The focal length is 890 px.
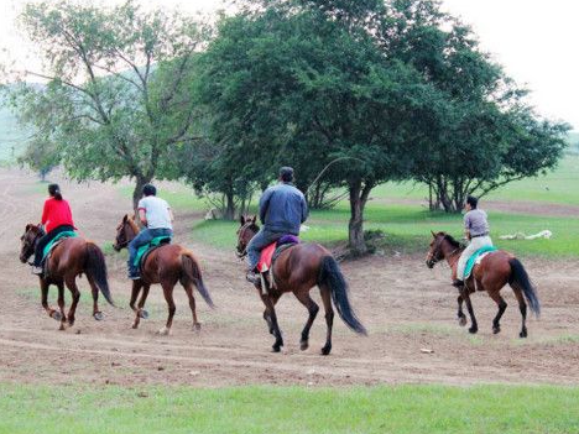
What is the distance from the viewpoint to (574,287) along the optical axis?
24090 millimetres

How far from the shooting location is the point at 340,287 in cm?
1439

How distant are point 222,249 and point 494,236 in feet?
36.0

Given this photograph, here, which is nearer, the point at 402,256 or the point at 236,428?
the point at 236,428

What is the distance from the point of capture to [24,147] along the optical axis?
40186 millimetres

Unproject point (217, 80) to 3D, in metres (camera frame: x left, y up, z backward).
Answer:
(2.56, 4.81, -31.32)

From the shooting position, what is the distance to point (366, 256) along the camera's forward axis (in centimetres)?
3139

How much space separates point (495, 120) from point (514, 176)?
2389 centimetres

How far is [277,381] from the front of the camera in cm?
1217

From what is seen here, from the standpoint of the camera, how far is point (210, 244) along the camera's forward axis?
127ft

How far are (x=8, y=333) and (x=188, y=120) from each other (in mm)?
21278

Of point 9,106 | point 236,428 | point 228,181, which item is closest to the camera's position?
point 236,428

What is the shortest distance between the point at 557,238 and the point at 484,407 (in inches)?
934

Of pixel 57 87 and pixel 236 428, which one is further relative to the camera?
pixel 57 87

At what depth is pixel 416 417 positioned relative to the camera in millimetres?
9844

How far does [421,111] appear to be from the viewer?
96.2 ft

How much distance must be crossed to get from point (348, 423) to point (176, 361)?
4.71 m

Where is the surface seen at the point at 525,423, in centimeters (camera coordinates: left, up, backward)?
(-255, -224, -969)

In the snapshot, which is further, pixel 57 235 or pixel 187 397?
pixel 57 235

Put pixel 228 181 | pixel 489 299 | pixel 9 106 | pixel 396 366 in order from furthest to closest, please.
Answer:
1. pixel 228 181
2. pixel 9 106
3. pixel 489 299
4. pixel 396 366

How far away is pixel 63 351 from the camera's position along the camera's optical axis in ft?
47.4

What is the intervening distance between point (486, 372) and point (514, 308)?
31.2 feet

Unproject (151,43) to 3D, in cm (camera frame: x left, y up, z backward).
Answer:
(572, 718, -3663)
